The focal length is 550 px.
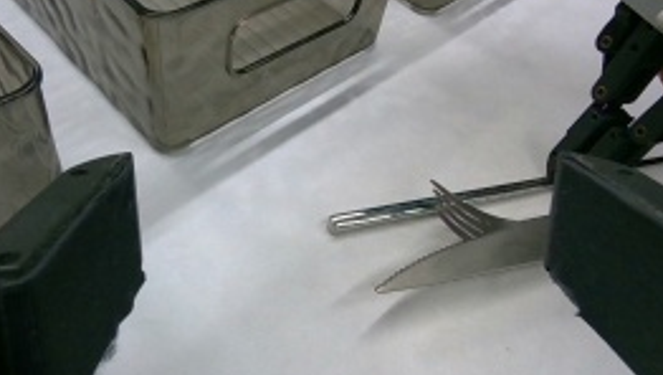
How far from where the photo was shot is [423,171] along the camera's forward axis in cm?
26.5

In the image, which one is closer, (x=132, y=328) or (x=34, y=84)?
(x=34, y=84)

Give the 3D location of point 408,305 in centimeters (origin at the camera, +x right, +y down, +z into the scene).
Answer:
(3.0, 4.5, 22.0)

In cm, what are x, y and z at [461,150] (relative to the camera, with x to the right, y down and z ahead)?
(6.5, -1.9, 27.8)

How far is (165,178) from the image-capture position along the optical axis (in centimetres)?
23.7

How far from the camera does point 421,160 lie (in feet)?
0.883

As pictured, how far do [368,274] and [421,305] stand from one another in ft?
0.077

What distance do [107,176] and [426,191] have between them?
0.622ft

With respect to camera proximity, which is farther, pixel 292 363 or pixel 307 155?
pixel 307 155

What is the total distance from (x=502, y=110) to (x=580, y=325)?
12.2cm

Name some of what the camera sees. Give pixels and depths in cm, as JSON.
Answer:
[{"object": "knife", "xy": [474, 252], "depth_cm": 22.2}, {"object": "stick", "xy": [421, 206], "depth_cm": 24.8}, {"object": "fork", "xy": [459, 214], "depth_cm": 24.0}]

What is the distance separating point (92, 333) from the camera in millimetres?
79

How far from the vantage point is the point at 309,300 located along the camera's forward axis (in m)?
0.214

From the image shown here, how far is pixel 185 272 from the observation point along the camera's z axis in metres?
0.212

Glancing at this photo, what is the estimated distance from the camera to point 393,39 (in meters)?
0.326

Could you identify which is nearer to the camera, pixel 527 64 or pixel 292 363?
pixel 292 363

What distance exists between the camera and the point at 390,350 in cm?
20.8

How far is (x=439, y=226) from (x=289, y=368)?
0.092 m
